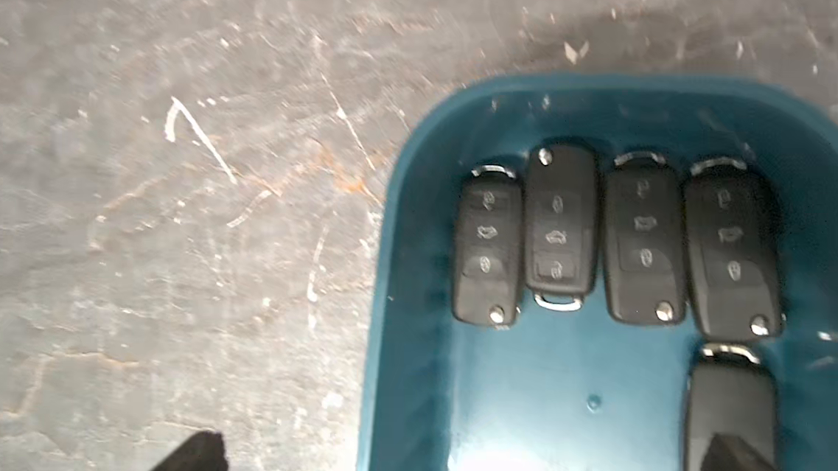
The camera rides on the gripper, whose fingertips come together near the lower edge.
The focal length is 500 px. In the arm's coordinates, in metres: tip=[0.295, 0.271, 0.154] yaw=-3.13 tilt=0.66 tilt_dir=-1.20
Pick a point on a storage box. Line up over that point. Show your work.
Storage box: at (395, 264)
Going straight down, the gripper lands at: (555, 337)
Offset right in the picture ≈ -0.057 m
Offset up in the picture ≈ 0.031 m
Picture right, in the arm's axes = (cos(yaw), sin(yaw)) = (cos(-3.13), sin(-3.13)) = (-1.000, -0.012)
Picture up, in the arm's axes = (-sin(yaw), cos(yaw)) = (0.012, -1.000)
Move = offset right × picture right + offset up × picture up = -0.057 × (-1.000, -0.012) + 0.031 × (0.012, -1.000) = (0.057, -0.030) m
New position = tip + move = (0.295, 0.271) + (0.057, -0.030) = (0.352, 0.241) m
Length of the move = √(0.057² + (-0.030)²) = 0.064 m
Lined up before the move (within 0.02 m)? 0.064 ≥ 0.02, so no
